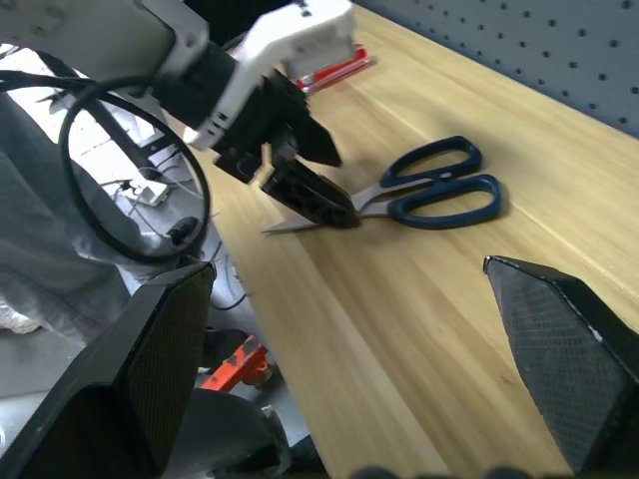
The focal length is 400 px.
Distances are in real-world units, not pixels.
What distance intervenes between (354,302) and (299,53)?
0.504 feet

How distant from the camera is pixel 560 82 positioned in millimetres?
301

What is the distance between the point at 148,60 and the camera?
0.20 m

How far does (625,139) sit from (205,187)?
0.30 m

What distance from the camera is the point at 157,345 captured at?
7.1 centimetres

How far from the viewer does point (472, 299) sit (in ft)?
0.78

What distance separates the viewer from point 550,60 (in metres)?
0.30

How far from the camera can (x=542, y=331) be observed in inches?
3.09

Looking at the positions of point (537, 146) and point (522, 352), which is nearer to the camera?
point (522, 352)

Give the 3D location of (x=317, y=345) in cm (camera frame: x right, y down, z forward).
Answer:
(0.2, 6.8, 24.9)

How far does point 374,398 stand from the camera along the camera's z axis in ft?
0.72

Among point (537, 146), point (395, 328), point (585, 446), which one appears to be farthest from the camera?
point (537, 146)

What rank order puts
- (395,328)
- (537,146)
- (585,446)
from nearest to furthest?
(585,446) < (395,328) < (537,146)

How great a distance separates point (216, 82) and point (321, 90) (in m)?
0.23

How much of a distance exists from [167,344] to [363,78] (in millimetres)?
390

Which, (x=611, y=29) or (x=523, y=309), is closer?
(x=523, y=309)

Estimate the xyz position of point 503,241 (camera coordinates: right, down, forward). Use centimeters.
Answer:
(12.2, 0.2, 25.3)

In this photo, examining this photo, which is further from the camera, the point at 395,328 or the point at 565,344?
the point at 395,328

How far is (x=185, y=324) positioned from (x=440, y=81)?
1.185 ft

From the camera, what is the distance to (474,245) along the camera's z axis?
25.7cm

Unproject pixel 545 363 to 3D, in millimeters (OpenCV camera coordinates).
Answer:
(46, 25, 78)

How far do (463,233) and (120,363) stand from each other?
9.60 inches

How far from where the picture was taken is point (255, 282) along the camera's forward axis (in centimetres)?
29.1
